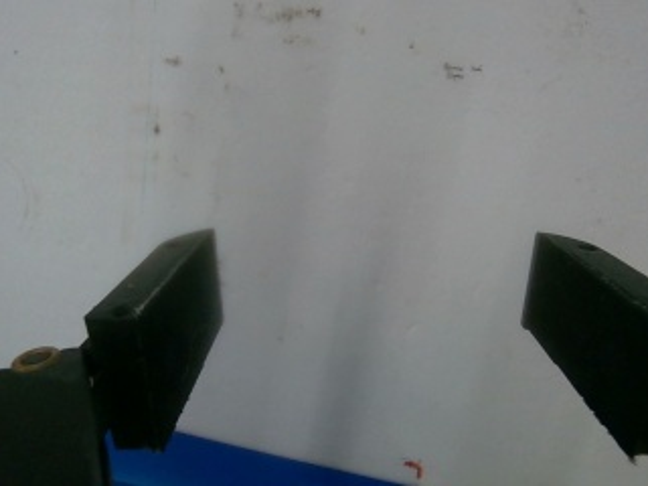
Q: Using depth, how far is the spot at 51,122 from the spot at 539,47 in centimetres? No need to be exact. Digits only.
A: 22
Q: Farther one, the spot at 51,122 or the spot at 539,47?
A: spot at 51,122
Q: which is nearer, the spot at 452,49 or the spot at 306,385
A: spot at 452,49
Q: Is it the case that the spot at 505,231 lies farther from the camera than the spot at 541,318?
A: yes
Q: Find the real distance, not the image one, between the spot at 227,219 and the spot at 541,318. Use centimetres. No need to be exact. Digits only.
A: 15
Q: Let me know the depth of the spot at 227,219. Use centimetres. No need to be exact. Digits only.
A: 21
